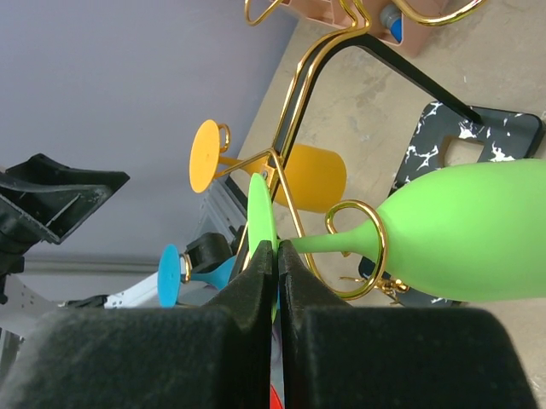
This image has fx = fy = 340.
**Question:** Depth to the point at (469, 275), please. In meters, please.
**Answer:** about 0.158 m

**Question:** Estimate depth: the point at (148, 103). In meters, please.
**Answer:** about 0.704 m

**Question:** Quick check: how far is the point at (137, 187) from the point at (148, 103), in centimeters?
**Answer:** about 20.4 cm

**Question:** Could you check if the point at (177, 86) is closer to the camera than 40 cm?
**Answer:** no

